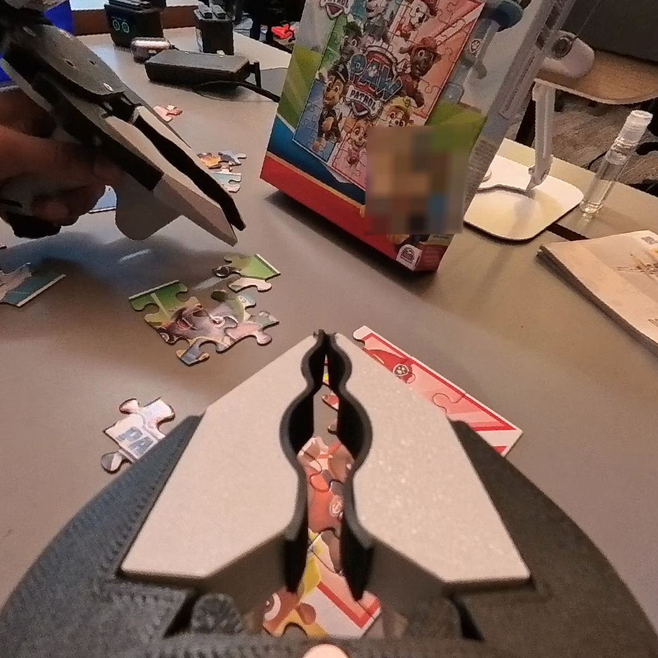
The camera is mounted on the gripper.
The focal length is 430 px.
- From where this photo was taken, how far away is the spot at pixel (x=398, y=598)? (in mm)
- About 67 mm from the camera.
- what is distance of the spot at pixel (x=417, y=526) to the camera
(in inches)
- Approximately 2.7 in.
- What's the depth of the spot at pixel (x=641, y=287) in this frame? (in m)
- Looks like 0.349 m.
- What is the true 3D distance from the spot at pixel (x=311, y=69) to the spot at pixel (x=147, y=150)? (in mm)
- 157 mm
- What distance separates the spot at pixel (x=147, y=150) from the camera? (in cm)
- I'd estimate 27.9 cm.
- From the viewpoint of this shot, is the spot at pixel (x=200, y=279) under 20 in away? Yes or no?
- yes
